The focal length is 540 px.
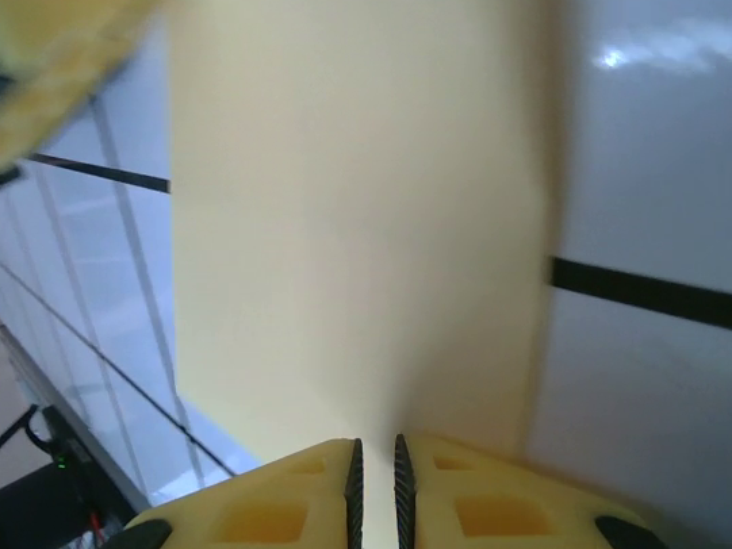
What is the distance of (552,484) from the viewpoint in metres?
0.070

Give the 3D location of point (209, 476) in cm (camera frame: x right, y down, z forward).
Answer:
(-6.0, 7.7, 20.4)

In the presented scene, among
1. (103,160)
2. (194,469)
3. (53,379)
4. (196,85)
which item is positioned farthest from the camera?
(53,379)

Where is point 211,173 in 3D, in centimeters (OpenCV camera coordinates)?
(-3.5, -2.3, 12.0)

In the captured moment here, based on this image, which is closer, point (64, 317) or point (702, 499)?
point (702, 499)

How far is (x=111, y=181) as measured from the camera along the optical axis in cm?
17.1

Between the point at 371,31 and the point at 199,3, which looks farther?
the point at 199,3

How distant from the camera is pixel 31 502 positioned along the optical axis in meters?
0.392

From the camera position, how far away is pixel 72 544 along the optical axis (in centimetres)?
42.5

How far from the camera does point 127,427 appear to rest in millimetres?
284

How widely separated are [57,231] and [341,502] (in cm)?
23.4

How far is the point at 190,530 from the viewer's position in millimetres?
62

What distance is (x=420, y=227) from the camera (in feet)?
0.260

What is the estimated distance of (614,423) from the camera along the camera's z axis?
0.218ft

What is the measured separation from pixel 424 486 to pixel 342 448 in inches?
0.66

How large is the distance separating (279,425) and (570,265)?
0.323 ft

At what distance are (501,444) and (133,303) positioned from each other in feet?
0.524

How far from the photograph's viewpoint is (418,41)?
0.223ft

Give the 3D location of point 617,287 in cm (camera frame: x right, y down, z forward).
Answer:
(2.9, 0.1, 6.0)

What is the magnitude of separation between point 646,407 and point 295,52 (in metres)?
0.072

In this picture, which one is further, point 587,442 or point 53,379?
point 53,379

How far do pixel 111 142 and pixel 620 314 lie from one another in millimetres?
150

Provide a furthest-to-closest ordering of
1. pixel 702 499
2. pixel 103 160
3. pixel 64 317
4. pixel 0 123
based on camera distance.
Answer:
pixel 64 317
pixel 103 160
pixel 0 123
pixel 702 499
